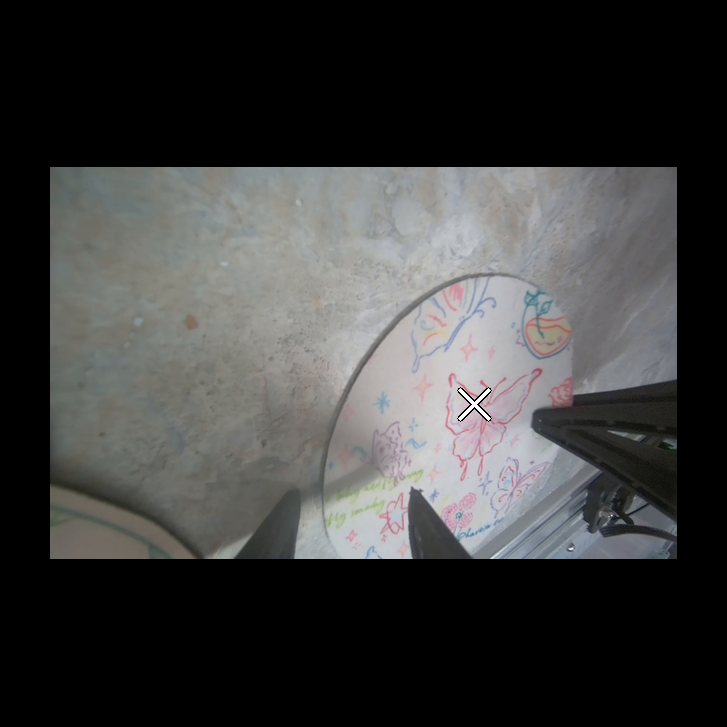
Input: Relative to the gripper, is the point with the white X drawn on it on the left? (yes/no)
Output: no
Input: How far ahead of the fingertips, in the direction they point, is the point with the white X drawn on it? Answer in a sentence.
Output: In the gripper's forward direction, the gap from the tips to the point with the white X drawn on it measures 0.037m.
